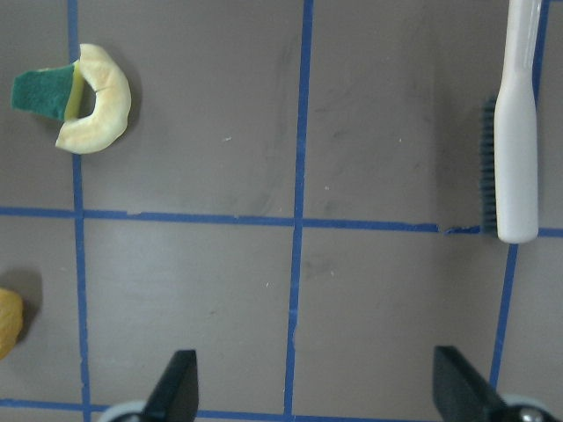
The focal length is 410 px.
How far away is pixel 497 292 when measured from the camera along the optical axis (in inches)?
18.05

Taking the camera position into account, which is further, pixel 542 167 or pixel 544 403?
pixel 544 403

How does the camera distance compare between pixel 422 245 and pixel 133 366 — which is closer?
pixel 422 245

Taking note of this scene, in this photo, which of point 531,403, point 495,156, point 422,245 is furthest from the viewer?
point 531,403

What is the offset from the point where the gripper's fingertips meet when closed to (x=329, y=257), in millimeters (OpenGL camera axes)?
(40, 8, -296)

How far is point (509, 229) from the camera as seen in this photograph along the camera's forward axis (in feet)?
1.281

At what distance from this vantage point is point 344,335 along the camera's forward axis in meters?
0.472

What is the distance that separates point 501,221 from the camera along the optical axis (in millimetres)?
394

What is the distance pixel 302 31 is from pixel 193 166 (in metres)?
0.181

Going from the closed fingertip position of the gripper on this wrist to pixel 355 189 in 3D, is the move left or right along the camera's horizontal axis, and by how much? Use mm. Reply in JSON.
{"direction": "right", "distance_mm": 67}

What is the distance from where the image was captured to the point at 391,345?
0.472 m

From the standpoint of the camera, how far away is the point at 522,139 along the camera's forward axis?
379mm

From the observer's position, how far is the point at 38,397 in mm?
497

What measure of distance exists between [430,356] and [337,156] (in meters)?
0.257

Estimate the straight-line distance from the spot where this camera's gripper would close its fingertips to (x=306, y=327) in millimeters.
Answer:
320

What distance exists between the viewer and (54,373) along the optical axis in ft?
1.609

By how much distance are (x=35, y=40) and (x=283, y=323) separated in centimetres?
41.0

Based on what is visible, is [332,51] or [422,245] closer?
[332,51]

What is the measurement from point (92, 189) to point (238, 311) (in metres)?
0.213

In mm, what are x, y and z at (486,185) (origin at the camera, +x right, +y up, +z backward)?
(220, 29, -439)

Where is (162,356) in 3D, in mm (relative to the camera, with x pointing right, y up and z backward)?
(-142, -170, -483)

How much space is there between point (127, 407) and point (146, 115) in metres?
0.349

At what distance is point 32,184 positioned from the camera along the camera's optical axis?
453 millimetres

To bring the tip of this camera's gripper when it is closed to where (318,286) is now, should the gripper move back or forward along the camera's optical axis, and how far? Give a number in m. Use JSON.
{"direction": "forward", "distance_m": 0.302}

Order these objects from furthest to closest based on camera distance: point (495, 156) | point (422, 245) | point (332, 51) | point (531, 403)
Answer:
point (531, 403)
point (422, 245)
point (332, 51)
point (495, 156)

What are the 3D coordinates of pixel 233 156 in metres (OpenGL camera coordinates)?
(-0.053, 0.060, -0.440)

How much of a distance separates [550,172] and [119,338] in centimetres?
51.7
